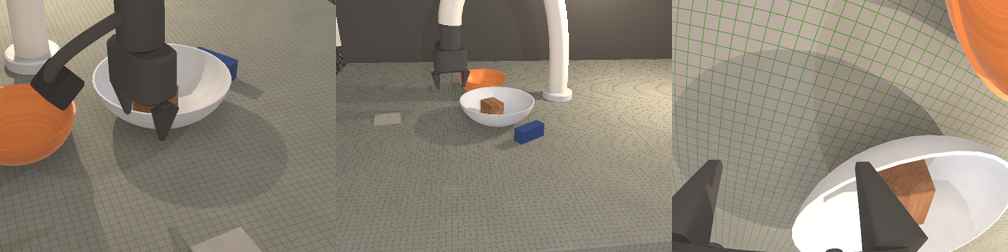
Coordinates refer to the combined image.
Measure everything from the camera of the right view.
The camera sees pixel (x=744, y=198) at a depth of 240mm.
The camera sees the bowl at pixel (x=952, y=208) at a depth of 241mm.
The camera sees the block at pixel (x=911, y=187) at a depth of 175mm.
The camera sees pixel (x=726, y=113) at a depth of 170mm.
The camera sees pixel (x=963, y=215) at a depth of 234mm.
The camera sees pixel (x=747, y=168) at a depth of 210mm.
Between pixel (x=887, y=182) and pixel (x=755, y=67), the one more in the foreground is pixel (x=755, y=67).
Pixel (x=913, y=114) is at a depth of 183mm.
